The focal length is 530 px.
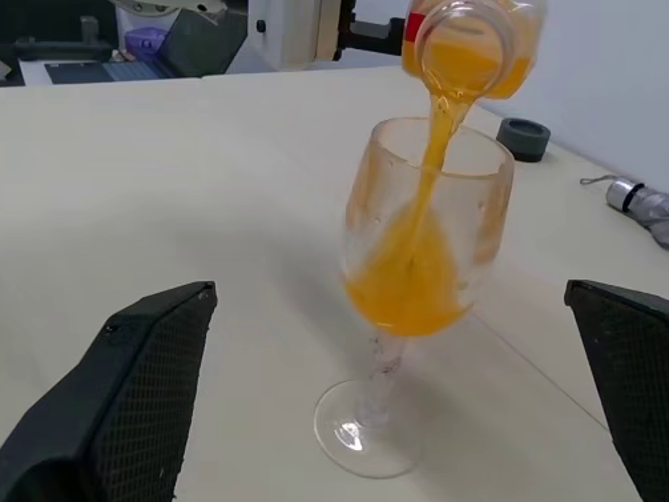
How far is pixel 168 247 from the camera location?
41.7 centimetres

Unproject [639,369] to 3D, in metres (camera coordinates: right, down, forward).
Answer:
(0.048, 0.019, 0.081)

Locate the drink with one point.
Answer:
(432,167)

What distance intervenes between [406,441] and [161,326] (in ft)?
0.810

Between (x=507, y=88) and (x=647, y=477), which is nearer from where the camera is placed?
(x=647, y=477)

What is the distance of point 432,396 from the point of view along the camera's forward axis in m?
0.325

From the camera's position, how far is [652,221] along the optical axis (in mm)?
540

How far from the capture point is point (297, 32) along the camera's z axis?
236 mm

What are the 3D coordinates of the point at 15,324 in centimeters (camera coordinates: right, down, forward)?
(-20.2, 4.6, 33.0)

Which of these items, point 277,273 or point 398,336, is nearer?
point 398,336

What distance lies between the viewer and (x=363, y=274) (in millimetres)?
245

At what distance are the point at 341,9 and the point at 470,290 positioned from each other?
14.7 centimetres

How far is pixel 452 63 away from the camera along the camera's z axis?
22.0cm

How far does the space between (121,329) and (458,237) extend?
0.563 ft

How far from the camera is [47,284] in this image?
0.364 metres

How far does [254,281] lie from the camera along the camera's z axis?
396 millimetres

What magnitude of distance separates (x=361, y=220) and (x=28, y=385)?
0.212m

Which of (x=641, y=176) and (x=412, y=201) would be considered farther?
(x=641, y=176)
